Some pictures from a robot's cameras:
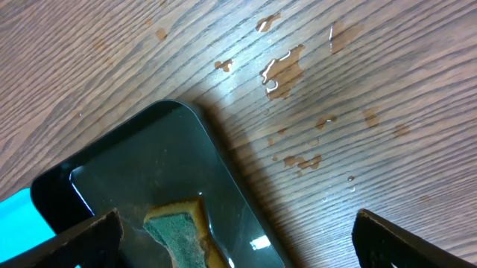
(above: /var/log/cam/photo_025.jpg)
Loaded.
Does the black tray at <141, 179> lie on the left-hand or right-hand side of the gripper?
left
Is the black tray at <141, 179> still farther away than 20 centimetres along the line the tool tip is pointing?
no
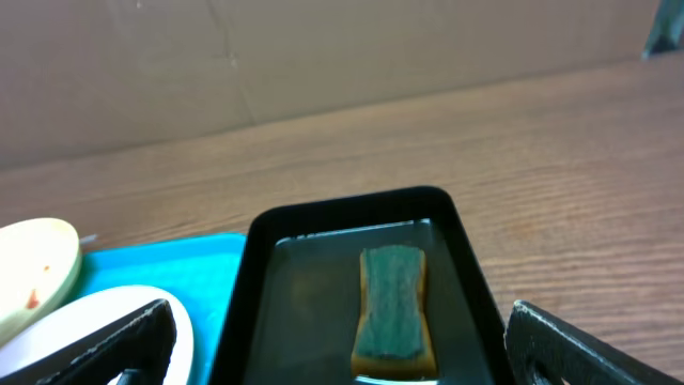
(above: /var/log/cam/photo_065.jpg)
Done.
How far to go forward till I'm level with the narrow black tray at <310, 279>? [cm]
17.9 centimetres
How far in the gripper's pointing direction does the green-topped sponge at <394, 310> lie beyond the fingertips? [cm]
11.3 centimetres
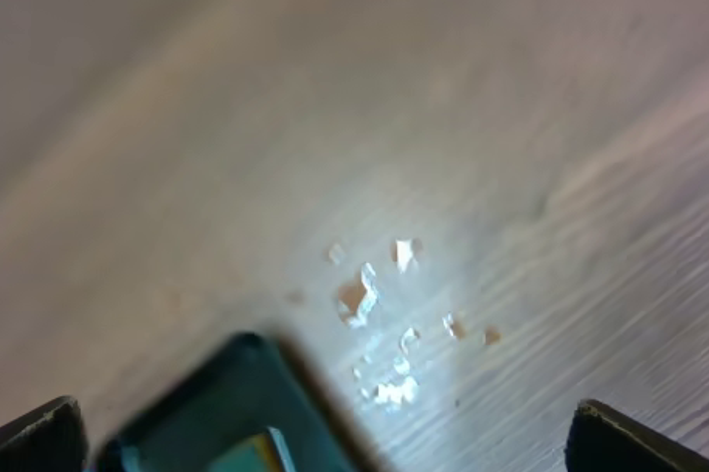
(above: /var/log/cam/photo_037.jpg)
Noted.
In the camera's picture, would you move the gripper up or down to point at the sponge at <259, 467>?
down
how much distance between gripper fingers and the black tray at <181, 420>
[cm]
38.0 centimetres
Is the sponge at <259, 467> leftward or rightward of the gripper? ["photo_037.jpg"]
left
